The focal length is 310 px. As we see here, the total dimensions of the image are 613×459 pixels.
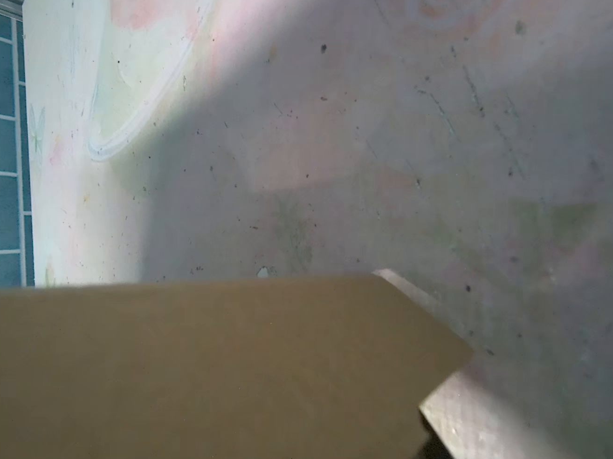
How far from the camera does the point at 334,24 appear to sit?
0.133 m

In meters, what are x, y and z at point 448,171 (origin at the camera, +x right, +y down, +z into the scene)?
(0.048, -0.018, 0.104)

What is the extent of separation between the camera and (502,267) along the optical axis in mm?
94

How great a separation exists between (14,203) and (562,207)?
2.515ft

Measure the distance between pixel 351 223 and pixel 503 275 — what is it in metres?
0.057

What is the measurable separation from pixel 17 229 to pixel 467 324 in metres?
0.737

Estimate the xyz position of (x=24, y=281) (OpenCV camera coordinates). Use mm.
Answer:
(-497, 87, 584)

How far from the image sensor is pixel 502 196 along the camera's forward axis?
9.4 cm

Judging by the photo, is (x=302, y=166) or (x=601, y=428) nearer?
(x=601, y=428)

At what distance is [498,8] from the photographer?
0.305 feet

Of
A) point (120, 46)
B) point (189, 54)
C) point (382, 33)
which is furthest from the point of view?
point (120, 46)

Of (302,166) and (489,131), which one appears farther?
(302,166)

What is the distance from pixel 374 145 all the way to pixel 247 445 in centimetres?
10.1

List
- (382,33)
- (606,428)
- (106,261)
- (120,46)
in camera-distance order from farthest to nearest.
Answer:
(106,261)
(120,46)
(382,33)
(606,428)

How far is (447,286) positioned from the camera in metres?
0.105

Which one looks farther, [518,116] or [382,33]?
[382,33]

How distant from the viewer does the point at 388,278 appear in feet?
0.393

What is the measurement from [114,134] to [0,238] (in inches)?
17.61

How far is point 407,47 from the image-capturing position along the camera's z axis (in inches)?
4.42

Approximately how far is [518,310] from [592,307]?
0.057 ft

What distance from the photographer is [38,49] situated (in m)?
0.481

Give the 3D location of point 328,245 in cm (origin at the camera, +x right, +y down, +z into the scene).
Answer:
(1.0, 0.7, 13.8)

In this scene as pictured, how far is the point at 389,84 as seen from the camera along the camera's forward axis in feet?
0.385
